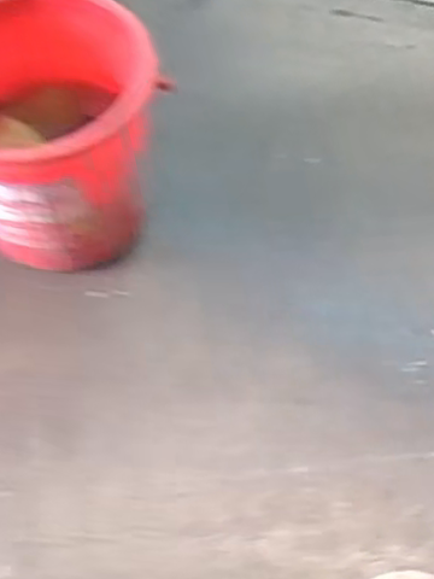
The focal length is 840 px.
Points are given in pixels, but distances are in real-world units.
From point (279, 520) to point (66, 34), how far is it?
55.4 centimetres

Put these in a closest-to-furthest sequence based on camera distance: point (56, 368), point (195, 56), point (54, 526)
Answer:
1. point (54, 526)
2. point (56, 368)
3. point (195, 56)

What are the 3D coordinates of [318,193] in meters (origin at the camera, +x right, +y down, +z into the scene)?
(0.126, -0.118, 1.034)

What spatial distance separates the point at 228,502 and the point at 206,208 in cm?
35.7

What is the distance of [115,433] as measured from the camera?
850mm

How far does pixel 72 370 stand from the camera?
899 mm

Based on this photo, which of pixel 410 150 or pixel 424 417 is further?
pixel 410 150

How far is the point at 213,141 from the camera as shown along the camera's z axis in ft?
3.455

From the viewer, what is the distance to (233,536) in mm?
801

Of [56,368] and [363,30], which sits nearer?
[56,368]

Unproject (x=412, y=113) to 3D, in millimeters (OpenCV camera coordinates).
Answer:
(254, -227, 1087)

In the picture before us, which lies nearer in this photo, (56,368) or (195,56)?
(56,368)

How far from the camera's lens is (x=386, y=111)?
1100 mm

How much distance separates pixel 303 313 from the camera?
93.5 centimetres

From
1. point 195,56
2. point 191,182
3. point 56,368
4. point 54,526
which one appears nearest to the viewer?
point 54,526

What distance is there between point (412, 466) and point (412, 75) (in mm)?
562

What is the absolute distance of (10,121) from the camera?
93.5cm

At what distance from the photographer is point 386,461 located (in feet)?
2.742

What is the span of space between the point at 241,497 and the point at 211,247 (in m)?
0.297

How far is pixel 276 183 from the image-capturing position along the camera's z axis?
103.7 centimetres

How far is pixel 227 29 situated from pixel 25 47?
14.26 inches

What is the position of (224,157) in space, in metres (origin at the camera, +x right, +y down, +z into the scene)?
(0.010, -0.163, 1.042)

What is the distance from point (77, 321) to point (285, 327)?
0.752ft
